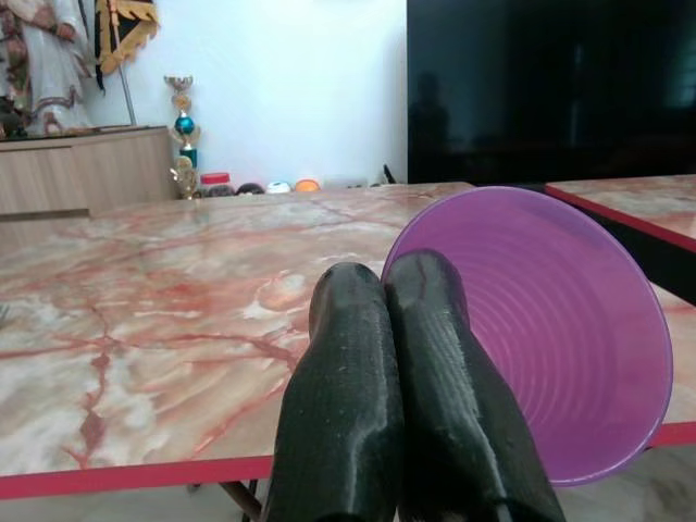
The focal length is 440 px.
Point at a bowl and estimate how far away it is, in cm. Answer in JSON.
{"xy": [566, 338], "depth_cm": 13.5}
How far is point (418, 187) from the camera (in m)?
1.037
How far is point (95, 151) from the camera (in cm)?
110.3
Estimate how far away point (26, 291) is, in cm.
55.4
